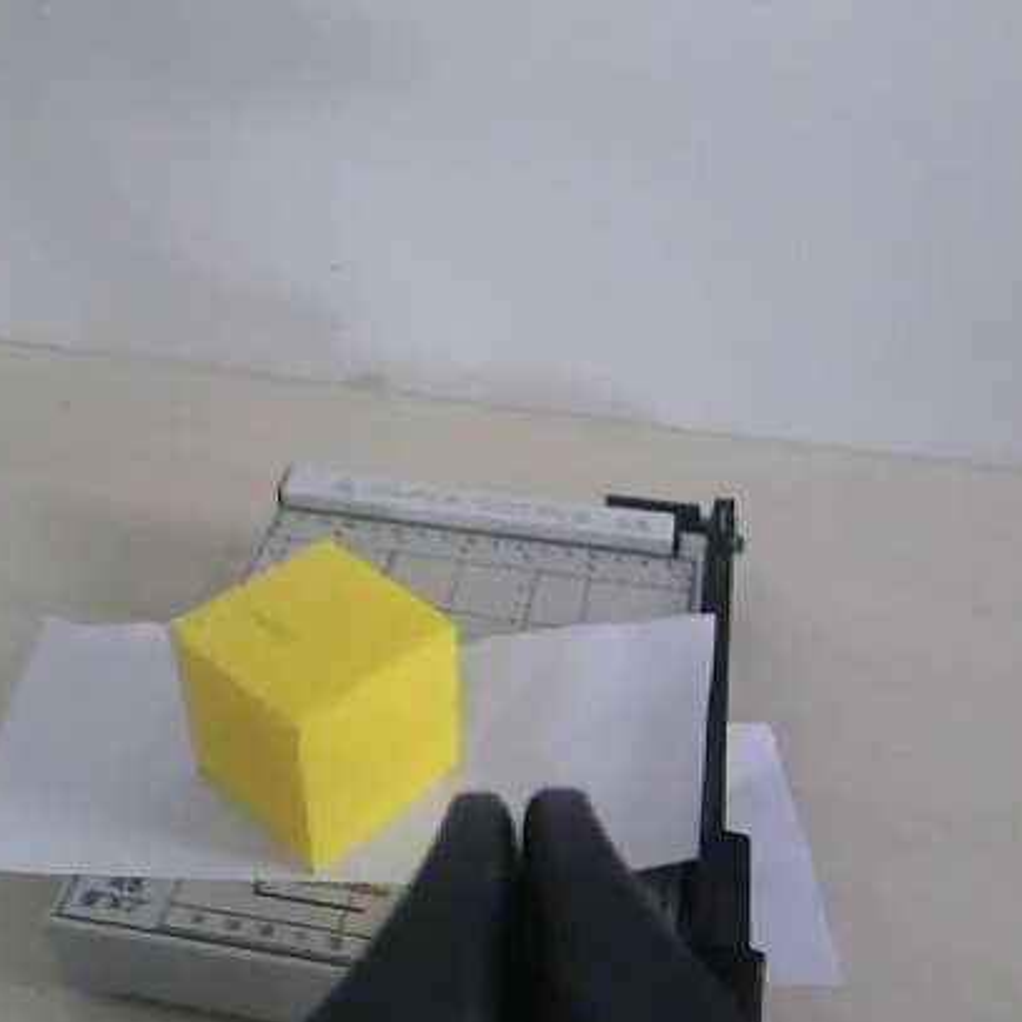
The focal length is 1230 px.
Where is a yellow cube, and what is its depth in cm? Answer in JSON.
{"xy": [316, 665], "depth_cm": 35.2}
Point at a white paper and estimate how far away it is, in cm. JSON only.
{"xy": [790, 913], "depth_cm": 40.6}
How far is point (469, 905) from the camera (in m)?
0.09
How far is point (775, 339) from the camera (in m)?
0.60
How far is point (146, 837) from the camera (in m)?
0.38
